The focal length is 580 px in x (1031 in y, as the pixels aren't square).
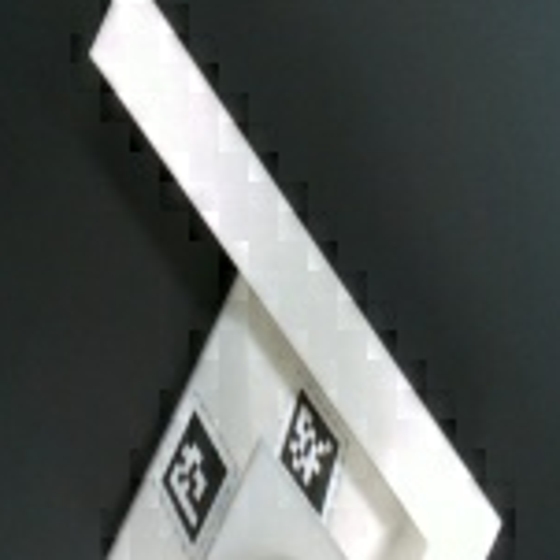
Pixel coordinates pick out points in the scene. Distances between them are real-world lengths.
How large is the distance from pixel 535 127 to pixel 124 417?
0.578 feet

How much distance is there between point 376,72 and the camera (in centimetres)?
23.1

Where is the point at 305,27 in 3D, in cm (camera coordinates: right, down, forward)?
(1.0, -5.4, 22.6)

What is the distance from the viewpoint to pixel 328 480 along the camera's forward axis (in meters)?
0.220

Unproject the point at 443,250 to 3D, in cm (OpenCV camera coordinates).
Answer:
(6.6, -0.7, 24.0)

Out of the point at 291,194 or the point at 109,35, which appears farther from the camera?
the point at 291,194

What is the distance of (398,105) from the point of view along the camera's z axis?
234 millimetres

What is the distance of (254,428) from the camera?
212 millimetres

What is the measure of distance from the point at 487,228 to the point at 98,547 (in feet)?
0.564

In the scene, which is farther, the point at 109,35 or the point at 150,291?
the point at 150,291

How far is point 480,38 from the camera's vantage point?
23.6 centimetres

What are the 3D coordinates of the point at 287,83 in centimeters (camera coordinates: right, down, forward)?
(0.3, -4.2, 22.7)

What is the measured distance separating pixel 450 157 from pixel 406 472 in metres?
0.075

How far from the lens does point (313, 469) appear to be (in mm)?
218

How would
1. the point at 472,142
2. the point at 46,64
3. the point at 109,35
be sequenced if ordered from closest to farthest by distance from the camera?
the point at 109,35, the point at 46,64, the point at 472,142

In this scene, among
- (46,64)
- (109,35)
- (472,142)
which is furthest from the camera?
(472,142)

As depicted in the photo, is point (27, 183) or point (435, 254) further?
point (435, 254)

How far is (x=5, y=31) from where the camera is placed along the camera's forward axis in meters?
0.211

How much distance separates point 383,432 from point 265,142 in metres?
0.076

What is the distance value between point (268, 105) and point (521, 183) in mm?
104

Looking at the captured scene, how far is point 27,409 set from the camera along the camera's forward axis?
22.0cm

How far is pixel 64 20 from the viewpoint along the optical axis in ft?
0.700

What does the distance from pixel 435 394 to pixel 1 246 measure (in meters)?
0.173
